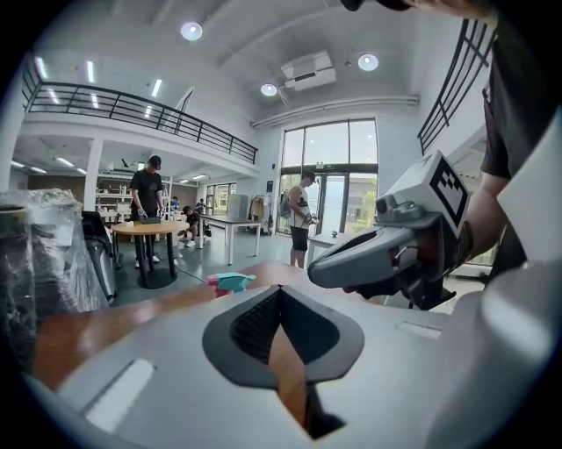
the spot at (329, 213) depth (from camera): 13.9 feet.
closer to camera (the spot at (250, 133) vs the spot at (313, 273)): The spot at (313, 273).
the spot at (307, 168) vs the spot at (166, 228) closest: The spot at (166, 228).
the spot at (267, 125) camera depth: 15.7 feet.
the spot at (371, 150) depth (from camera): 11.2 feet.
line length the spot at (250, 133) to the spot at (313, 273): 20.2 feet.
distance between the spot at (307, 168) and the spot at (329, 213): 5.8 feet.
